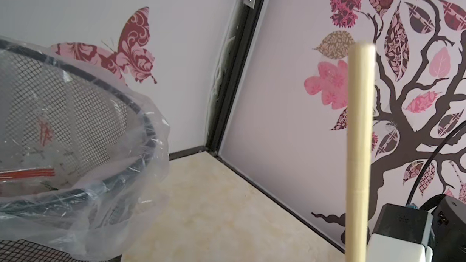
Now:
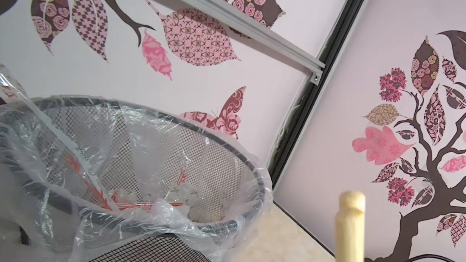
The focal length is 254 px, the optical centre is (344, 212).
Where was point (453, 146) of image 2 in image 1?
[418, 80]
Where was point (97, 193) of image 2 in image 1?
out of view
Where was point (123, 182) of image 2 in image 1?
out of view
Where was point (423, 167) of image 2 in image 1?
[386, 109]
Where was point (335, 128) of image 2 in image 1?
[283, 65]
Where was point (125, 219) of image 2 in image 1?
out of view
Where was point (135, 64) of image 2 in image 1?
out of view
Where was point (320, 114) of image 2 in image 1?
[263, 48]
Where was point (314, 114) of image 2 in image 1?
[255, 48]
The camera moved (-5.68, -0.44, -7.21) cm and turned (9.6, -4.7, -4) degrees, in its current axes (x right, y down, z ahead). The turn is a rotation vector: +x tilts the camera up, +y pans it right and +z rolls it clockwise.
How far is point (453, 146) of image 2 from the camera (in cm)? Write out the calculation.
Match in image 1: (418, 80)
Lens distortion: small, but non-square pixels can throw off triangulation
Depth by eye ≈ 70.3 cm
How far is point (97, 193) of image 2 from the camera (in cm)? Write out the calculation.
Match in image 1: out of view, so can't triangulate
Depth by eye ≈ 29.6 cm
